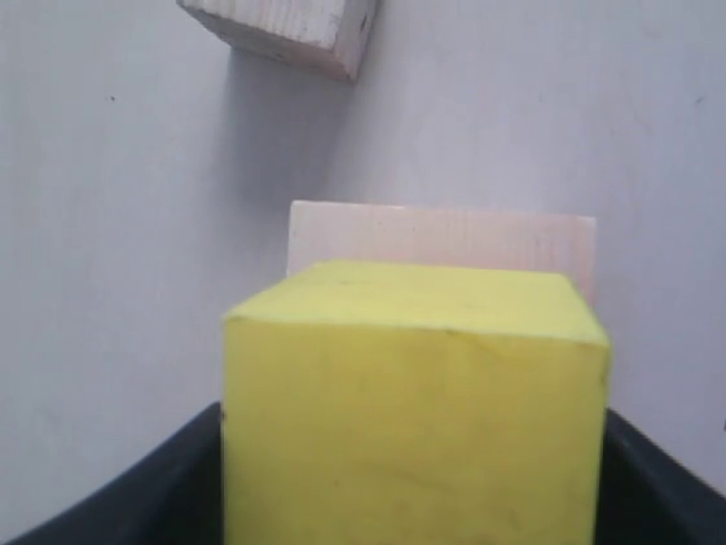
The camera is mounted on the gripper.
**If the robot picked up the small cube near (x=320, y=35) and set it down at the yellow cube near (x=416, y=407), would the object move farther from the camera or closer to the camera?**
Closer.

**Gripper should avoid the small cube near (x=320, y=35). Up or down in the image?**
Down.

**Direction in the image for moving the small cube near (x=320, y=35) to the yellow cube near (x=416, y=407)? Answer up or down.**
Down.

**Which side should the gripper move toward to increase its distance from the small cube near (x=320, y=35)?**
Right.

